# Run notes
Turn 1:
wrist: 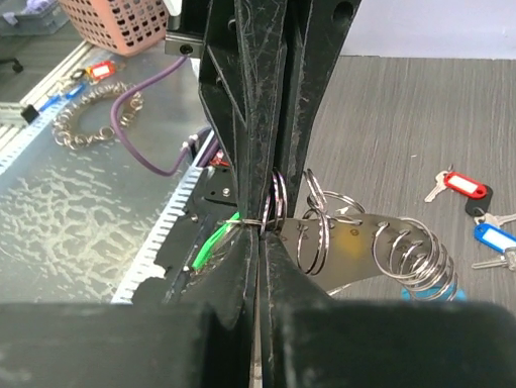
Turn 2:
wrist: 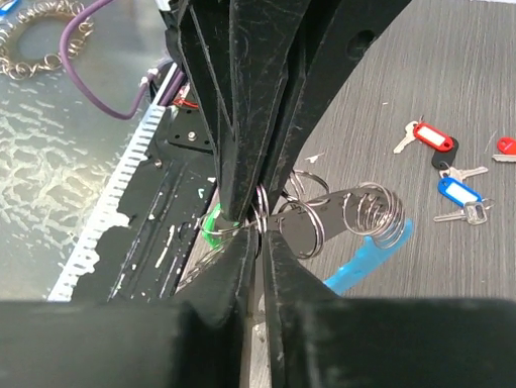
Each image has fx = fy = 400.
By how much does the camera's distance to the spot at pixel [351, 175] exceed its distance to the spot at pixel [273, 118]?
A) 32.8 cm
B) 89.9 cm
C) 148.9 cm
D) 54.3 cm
A
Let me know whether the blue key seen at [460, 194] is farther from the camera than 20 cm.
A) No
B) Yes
B
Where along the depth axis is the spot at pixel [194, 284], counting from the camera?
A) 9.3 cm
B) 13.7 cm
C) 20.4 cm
A
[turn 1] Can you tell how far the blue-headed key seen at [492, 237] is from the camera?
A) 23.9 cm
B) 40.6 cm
B
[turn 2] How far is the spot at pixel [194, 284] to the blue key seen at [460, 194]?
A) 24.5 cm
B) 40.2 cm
B
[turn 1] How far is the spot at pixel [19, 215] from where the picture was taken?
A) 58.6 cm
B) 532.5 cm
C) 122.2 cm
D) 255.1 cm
A
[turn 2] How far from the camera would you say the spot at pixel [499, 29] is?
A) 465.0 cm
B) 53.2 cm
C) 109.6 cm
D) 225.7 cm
B
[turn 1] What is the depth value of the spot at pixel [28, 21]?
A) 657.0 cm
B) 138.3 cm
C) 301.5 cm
C
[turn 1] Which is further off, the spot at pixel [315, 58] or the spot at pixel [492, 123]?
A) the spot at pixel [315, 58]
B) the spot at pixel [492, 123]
B
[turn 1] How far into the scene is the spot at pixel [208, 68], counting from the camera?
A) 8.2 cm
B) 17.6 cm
B
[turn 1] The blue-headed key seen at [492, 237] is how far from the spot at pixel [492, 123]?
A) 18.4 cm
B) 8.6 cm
A
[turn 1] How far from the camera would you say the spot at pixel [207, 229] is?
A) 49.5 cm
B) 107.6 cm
A
